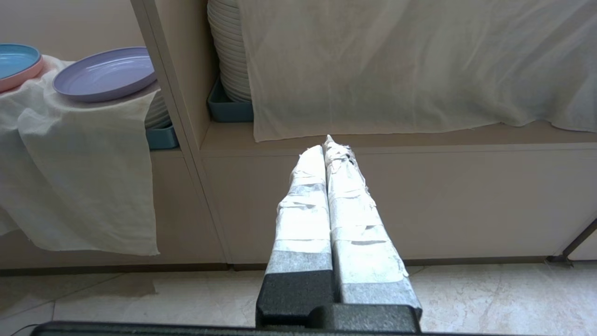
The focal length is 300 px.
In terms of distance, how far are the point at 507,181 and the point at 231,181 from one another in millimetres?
515

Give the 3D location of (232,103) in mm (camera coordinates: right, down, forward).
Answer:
(-120, -122, 541)

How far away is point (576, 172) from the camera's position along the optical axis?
1.791 feet

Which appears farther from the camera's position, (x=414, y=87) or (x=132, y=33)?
(x=132, y=33)

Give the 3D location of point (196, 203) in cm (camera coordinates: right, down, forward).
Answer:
(-20.1, 6.5, 58.8)

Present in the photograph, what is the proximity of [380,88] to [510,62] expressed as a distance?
220mm

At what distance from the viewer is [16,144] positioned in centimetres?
50.1

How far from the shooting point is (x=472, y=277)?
2.364ft

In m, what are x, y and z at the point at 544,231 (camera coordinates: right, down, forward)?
(0.553, 0.137, 0.664)

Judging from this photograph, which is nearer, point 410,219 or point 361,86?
point 361,86

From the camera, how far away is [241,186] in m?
0.558

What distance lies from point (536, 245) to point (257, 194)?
66.2cm

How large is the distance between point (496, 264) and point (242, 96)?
73.5cm

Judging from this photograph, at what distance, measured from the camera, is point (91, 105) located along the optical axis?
48.4cm

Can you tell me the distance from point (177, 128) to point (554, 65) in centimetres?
63.7

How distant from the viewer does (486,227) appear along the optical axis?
25.32 inches

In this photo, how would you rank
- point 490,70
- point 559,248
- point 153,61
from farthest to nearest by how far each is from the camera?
point 559,248 → point 490,70 → point 153,61

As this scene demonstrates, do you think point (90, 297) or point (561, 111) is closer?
point (561, 111)

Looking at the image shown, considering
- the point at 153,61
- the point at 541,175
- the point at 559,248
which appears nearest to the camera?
the point at 153,61

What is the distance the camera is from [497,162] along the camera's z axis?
52.4 centimetres

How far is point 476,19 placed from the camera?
45.5 centimetres

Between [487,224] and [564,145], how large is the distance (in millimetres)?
211

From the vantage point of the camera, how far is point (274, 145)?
514mm
